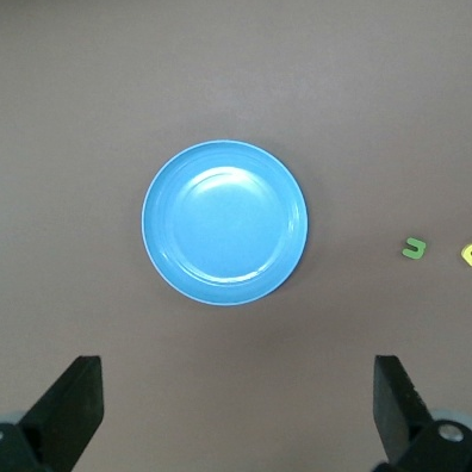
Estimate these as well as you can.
Operator: Grasp planning: width of the blue plate seen at x=223, y=209?
Robot: 7.8 in.
Operator: Estimate the distance between the camera and the blue plate seen at x=223, y=209.
Robot: 22.3 in.
